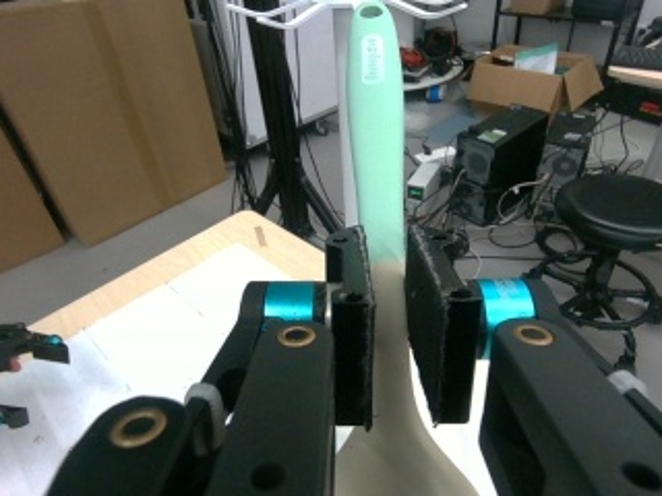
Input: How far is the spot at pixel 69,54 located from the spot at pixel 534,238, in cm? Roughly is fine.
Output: approximately 181 centimetres
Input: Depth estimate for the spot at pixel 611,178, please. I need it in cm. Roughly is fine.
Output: approximately 113 centimetres
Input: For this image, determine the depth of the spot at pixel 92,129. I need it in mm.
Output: approximately 1749 millimetres
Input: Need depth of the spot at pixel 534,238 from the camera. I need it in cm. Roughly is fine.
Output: approximately 165 centimetres
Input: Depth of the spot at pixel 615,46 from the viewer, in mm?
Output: approximately 2418 millimetres
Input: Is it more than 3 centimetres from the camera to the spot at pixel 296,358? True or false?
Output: true
